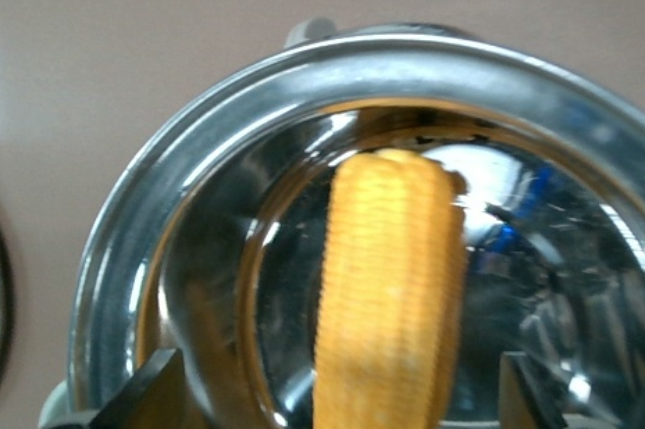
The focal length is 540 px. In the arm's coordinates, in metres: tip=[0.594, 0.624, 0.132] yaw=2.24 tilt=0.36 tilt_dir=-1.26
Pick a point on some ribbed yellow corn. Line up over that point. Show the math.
Ribbed yellow corn: pixel (388, 307)
Spot straight below the gripper: (377, 339)
Offset right in the image ≈ 0.004 m
Offset up in the image ≈ 0.011 m
Image right, in the arm's axes = (cos(yaw), sin(yaw)) = (cos(2.24), sin(2.24)) = (-0.620, 0.784)
Image up, in the arm's axes = (-sin(yaw), cos(yaw)) = (-0.784, -0.620)
Move = offset right × image right + offset up × image up = 0.004 × (-0.620, 0.784) + 0.011 × (-0.784, -0.620) = (-0.011, -0.004) m
Target = tip + move = (0.594, 0.624) + (-0.011, -0.004) = (0.583, 0.620) m
Length of the move = √((-0.011)² + (-0.004)²) = 0.012 m
Lined up before the move (within 0.02 m)? 0.012 < 0.02, so yes
